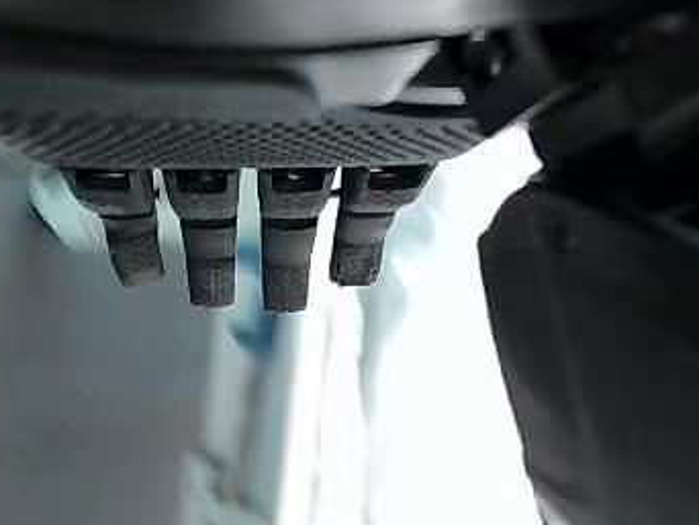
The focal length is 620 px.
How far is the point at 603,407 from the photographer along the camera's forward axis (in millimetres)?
65

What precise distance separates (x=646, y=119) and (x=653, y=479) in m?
0.034

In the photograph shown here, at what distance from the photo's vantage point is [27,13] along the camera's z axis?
2.02 inches

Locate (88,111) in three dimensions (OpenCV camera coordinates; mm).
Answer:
(-27, -16, 65)

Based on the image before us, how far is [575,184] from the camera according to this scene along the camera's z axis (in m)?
0.061

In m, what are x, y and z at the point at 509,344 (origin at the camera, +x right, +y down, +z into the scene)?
(0.018, 0.010, 0.073)

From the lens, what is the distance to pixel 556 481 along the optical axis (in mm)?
75

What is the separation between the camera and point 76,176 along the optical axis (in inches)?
4.48

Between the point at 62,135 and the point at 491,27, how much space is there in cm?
4.7

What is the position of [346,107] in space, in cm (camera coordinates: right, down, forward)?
(-0.1, -1.6, 7.0)

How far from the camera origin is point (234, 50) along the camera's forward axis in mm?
58

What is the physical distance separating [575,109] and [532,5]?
0.033ft

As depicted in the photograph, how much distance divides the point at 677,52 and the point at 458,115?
0.074 feet

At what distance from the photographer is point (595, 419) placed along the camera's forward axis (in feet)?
0.218

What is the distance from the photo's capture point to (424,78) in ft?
0.222

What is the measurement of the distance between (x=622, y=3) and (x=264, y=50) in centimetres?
2.9

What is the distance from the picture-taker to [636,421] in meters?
0.063
